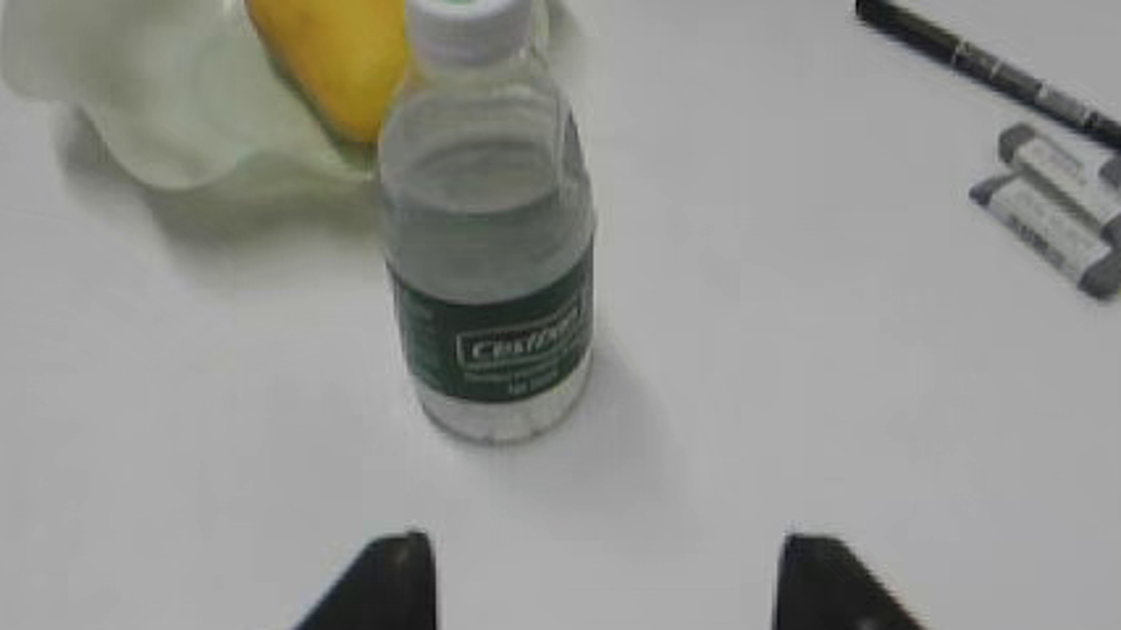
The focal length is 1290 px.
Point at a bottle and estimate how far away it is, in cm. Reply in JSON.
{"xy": [486, 211], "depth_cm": 33.7}
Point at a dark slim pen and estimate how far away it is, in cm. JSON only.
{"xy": [891, 17], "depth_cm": 54.1}
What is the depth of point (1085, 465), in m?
0.418
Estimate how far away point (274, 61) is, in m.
0.529
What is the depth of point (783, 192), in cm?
49.0
